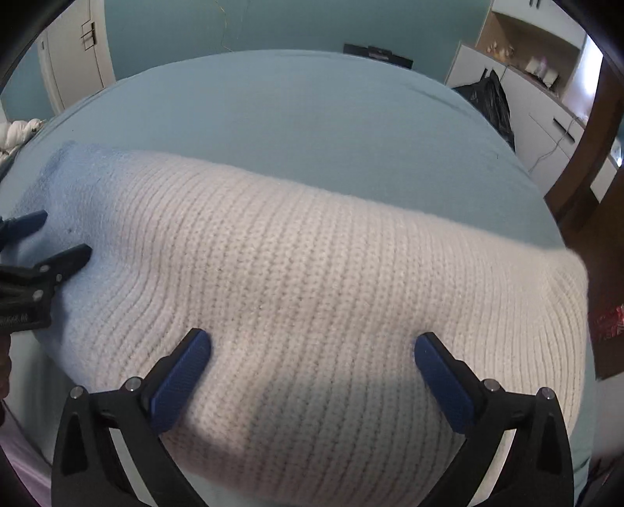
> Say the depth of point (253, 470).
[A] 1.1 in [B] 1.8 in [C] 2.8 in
C
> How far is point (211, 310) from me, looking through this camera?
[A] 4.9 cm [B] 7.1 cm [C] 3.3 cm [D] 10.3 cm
D
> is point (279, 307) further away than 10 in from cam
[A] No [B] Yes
A
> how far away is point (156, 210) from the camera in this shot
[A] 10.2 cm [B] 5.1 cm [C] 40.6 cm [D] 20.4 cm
A
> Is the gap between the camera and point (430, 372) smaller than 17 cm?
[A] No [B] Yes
B
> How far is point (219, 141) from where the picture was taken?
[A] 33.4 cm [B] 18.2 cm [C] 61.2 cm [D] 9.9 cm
B
